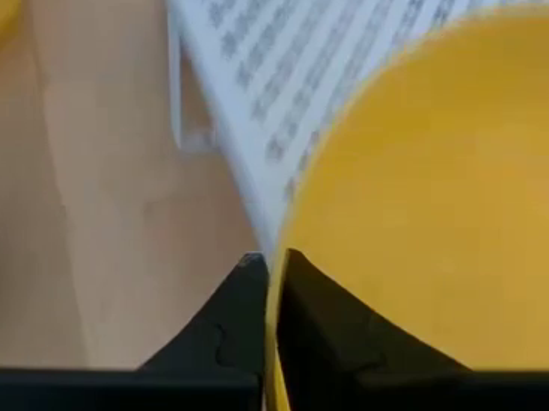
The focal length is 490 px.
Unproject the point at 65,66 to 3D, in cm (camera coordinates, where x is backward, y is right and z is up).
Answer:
(-33.3, -15.2, 10.1)

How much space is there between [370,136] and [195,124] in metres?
0.22

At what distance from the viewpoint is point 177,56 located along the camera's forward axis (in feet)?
0.78

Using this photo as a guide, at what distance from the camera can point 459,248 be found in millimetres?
139

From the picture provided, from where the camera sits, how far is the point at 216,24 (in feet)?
0.62

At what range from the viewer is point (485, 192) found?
141 mm

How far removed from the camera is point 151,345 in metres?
0.26

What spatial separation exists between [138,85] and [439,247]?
0.26 metres

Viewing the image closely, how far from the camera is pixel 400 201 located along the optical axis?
0.438 feet

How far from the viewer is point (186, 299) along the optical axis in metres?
0.28

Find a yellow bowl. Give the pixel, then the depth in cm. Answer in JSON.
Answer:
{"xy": [494, 215], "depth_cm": 14.2}

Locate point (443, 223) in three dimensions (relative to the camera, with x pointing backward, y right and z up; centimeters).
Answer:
(-13.7, 4.5, -0.5)

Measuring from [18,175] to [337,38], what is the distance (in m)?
0.21

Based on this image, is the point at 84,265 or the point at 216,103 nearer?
the point at 216,103

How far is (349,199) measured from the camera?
0.13 meters

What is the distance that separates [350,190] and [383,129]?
0.02 meters

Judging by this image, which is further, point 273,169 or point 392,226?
point 273,169

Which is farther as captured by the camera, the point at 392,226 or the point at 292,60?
the point at 292,60
